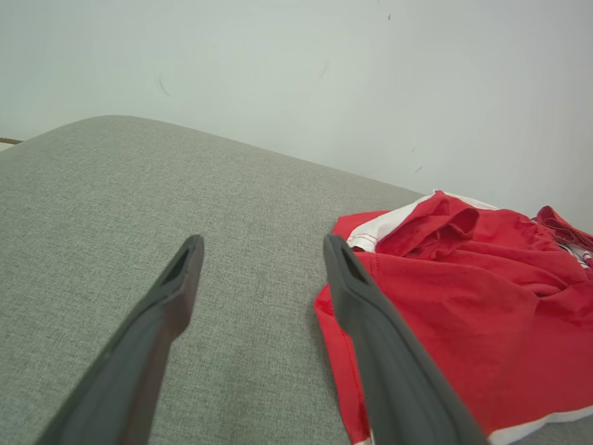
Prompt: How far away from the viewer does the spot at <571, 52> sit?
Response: About 56.8 centimetres

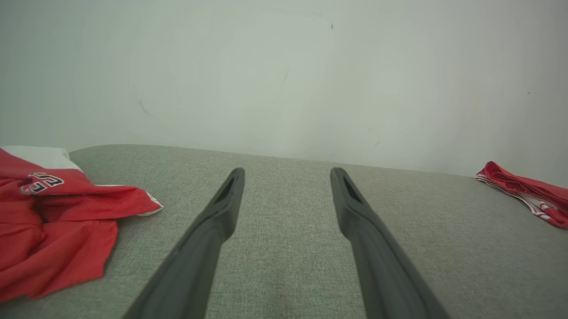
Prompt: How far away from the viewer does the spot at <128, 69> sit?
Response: About 45.0 centimetres

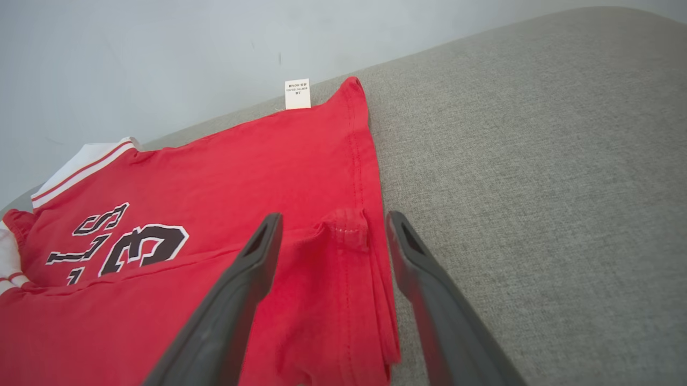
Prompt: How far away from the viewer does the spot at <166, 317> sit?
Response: About 14.5 centimetres

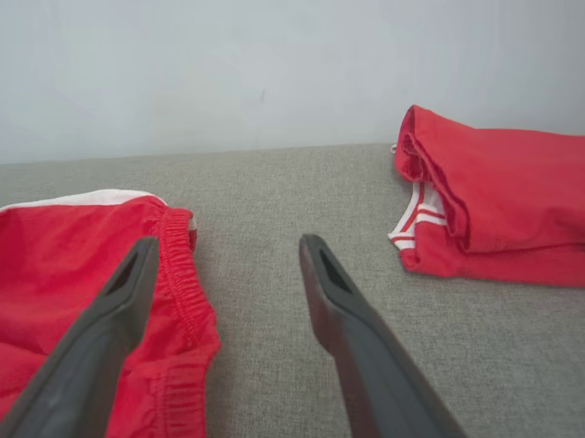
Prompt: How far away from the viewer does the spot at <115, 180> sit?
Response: About 31.5 centimetres

